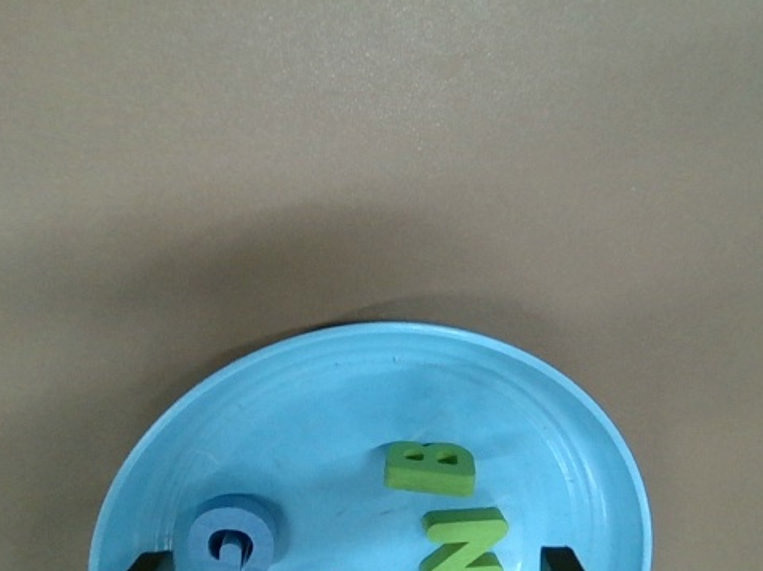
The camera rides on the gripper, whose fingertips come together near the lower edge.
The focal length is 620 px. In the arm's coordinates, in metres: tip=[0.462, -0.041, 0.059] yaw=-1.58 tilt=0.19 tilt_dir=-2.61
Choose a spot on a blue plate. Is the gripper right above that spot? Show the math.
Blue plate: pixel (290, 427)
Where the gripper would land: (349, 453)
Error right in the picture ≈ -0.020 m
Error up in the picture ≈ 0.012 m
Picture right, in the arm's axes = (cos(yaw), sin(yaw)) = (cos(-1.58), sin(-1.58)) = (-0.009, -1.000)
Picture up, in the arm's axes = (-sin(yaw), cos(yaw)) = (1.000, -0.009)
Move = error right × picture right + error up × picture up = -0.020 × (-0.009, -1.000) + 0.012 × (1.000, -0.009) = (0.012, 0.020) m
Target = tip + move = (0.462, -0.041) + (0.012, 0.020) = (0.474, -0.021) m
Distance to move = √(0.012² + 0.020²) = 0.023 m
Lined up (within 0.02 m)? 0.023 ≥ 0.02, so no
